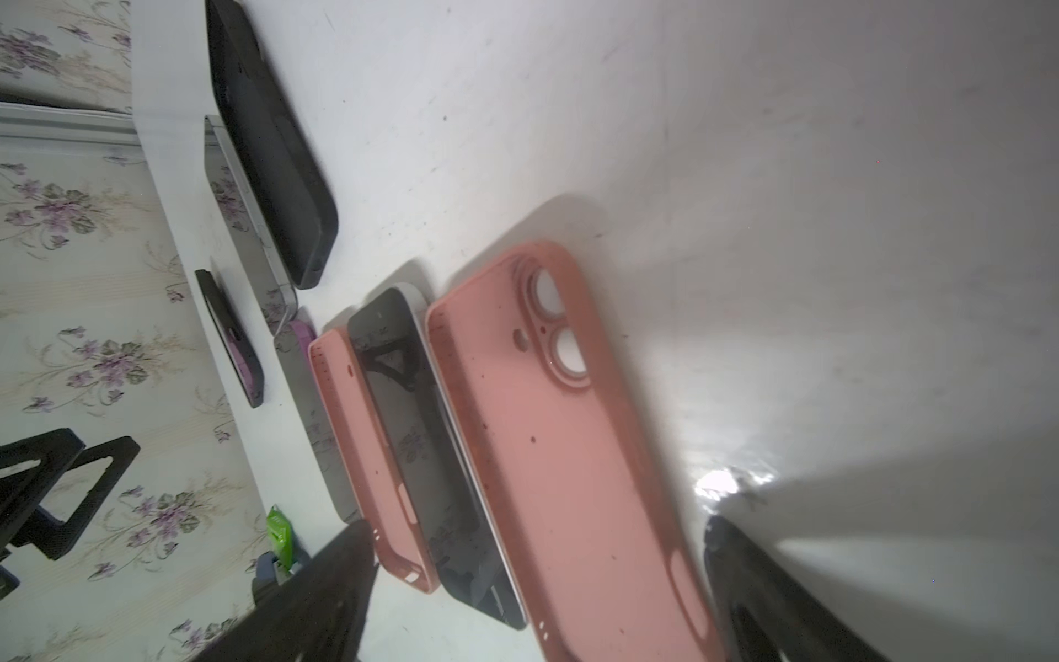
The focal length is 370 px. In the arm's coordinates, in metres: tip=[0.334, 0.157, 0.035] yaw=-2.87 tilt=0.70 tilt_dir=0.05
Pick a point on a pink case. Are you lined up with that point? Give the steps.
Pink case: at (572, 459)
Where the gripper would land, going straight down: (595, 477)
Error right in the image ~ -0.009 m
Error up in the image ~ 0.001 m
Image right, in the arm's axes = (cos(yaw), sin(yaw)) = (cos(-2.87), sin(-2.87)) = (-0.963, -0.268)
Image up, in the arm's axes = (-sin(yaw), cos(yaw)) = (0.268, -0.963)
Move = error right * image right + error up * image up = -0.009 * (-0.963, -0.268) + 0.001 * (0.268, -0.963) = (0.009, 0.001) m
New position = tip + move = (0.334, 0.157) + (0.009, 0.001) = (0.343, 0.158) m
Distance to move = sqrt(0.009**2 + 0.001**2) = 0.009 m
Lined up (within 0.02 m)? 0.009 < 0.02, so yes
